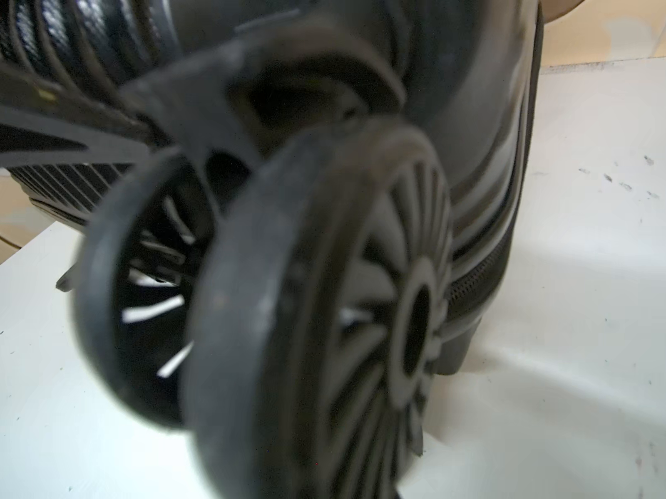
which farther pixel (485, 470) vs pixel (47, 430): pixel (47, 430)
farther one between pixel (22, 225) and pixel (608, 403): pixel (22, 225)
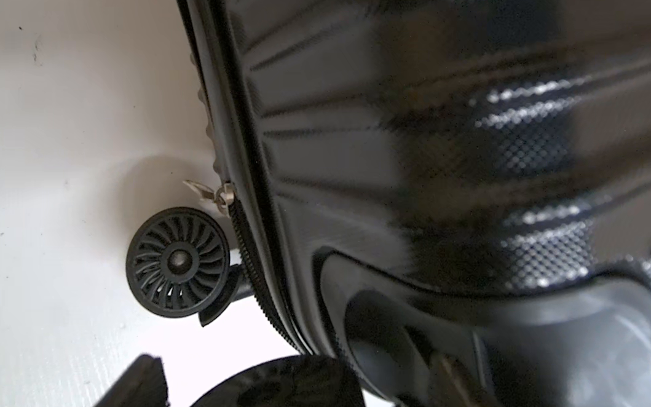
which farther pixel (338, 372) vs pixel (153, 318): pixel (153, 318)
farther one between pixel (396, 406) and pixel (172, 115): pixel (172, 115)
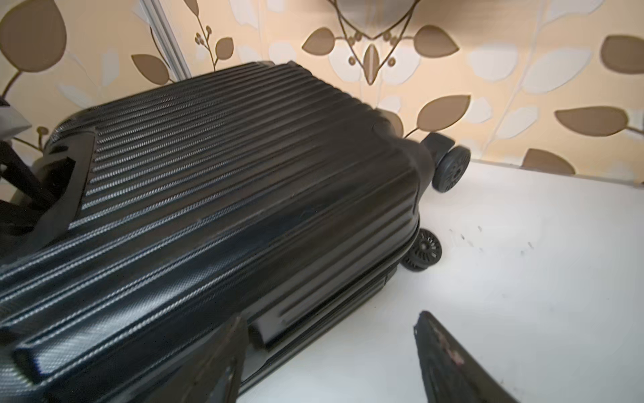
which farther pixel (533, 85) vs pixel (577, 343): pixel (533, 85)
farther one between pixel (470, 374) and pixel (342, 333): pixel (342, 333)
